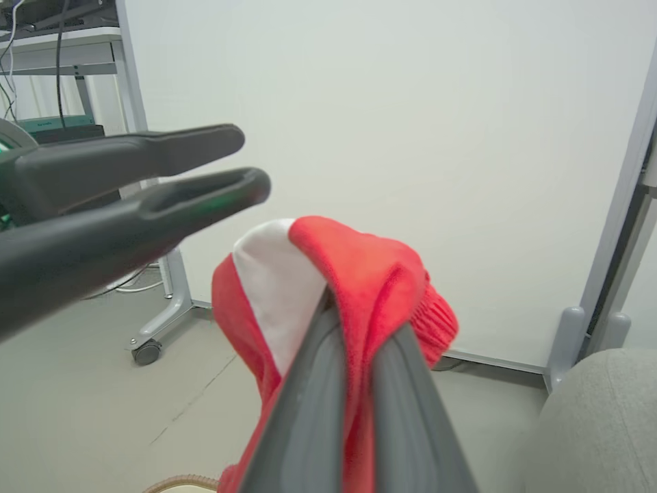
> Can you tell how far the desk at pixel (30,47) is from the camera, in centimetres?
98.1 cm
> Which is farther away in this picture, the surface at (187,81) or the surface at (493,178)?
The surface at (187,81)
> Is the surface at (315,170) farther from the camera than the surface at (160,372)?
Nope
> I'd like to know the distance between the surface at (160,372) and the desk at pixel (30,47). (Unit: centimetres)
99.0 cm
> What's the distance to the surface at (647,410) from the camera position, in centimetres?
28.4 cm
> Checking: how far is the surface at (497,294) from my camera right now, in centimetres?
65.5 cm
